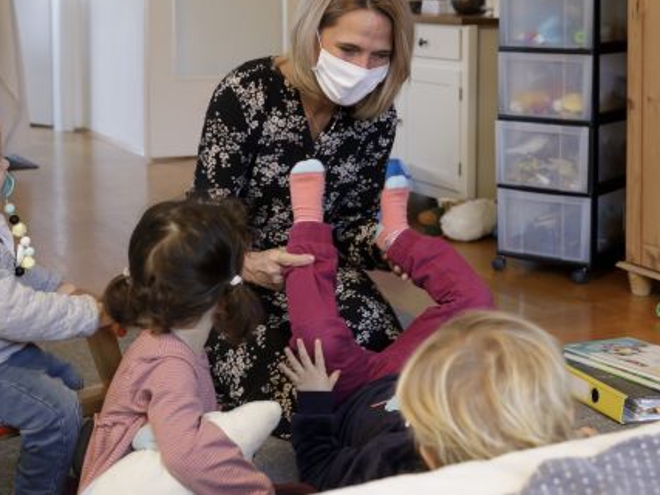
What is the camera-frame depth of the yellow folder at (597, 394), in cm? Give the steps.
Edge pixels: (567, 367), (627, 400)
True span parallel to the image plane ≈ 14.2 cm
Span in the image = √((627 - 567)² + (400 - 367)²) = 68 px
Focal length ≈ 1260 px
Depth = focal length × true span / span in the image = 1260 × 14.2 / 68 = 263.1 cm
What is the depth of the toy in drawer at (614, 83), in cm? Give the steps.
Edge pixels: (612, 53), (612, 111)
True span parallel to the image plane ≈ 17.7 cm
Span in the image = 111 - 53 = 58 px
Depth = focal length × true span / span in the image = 1260 × 17.7 / 58 = 384.5 cm
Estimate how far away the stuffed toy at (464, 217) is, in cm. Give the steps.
Edge pixels: (439, 220), (496, 220)
True span parallel to the image plane ≈ 19.9 cm
Span in the image = 496 - 439 = 57 px
Depth = focal length × true span / span in the image = 1260 × 19.9 / 57 = 439.9 cm
